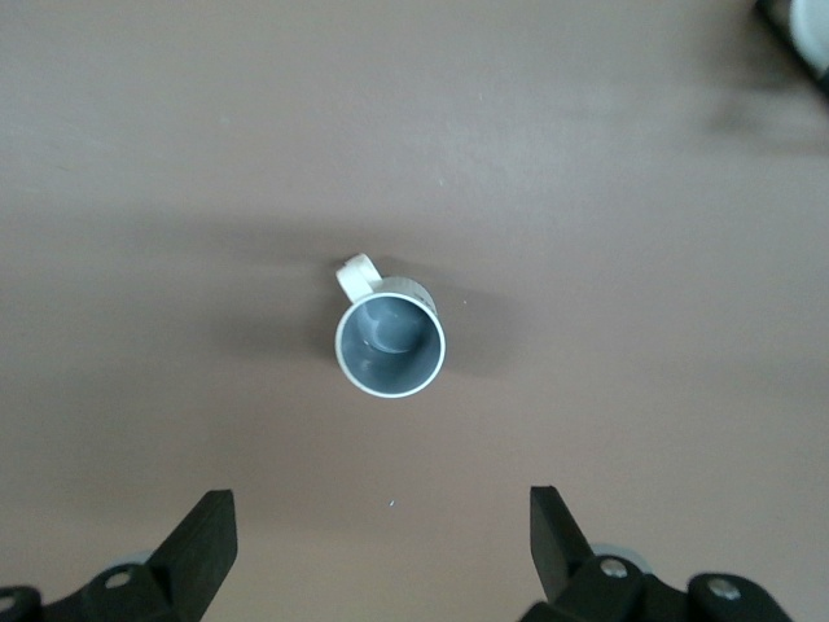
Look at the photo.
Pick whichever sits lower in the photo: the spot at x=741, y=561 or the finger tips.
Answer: The spot at x=741, y=561.
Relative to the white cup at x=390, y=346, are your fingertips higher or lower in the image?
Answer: Lower.
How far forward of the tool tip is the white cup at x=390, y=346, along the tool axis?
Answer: About 31.2 centimetres.
